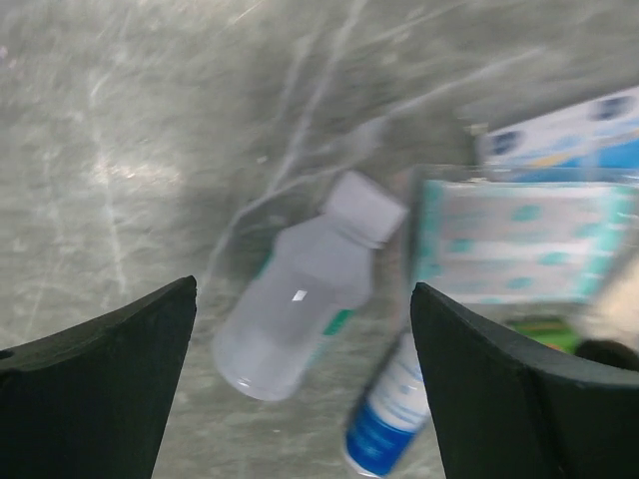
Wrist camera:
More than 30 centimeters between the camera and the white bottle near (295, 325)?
No
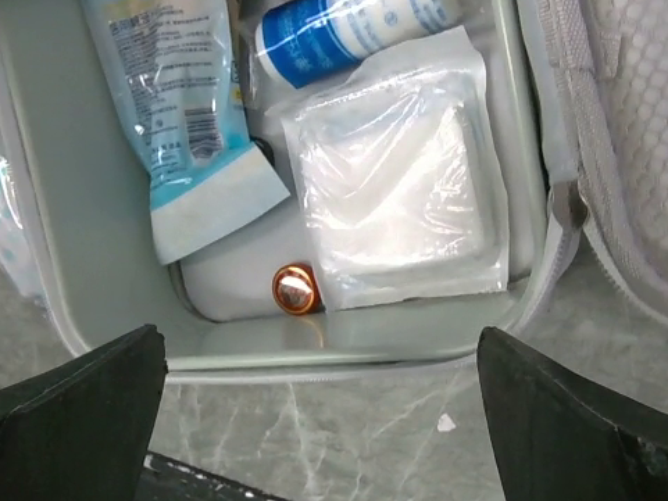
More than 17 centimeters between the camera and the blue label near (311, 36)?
Yes
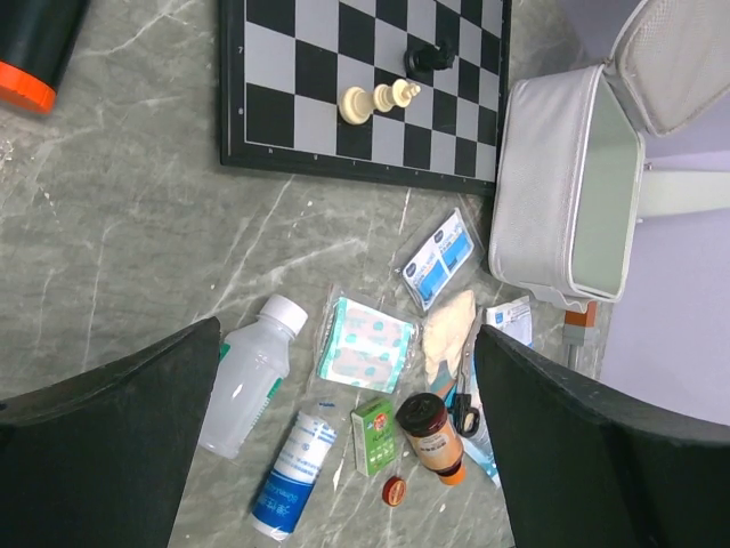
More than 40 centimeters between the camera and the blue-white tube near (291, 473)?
No
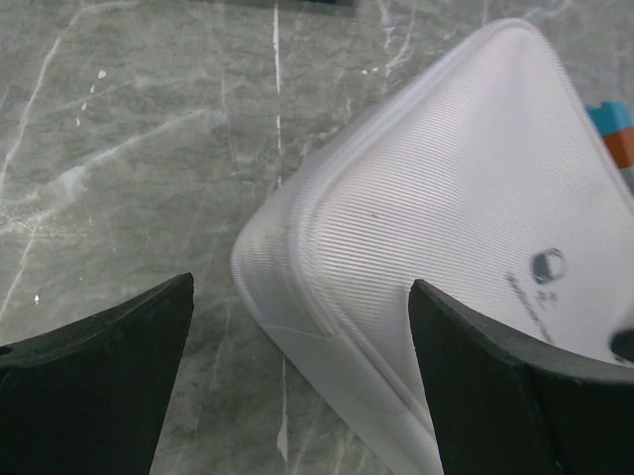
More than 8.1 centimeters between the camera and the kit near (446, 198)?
Yes
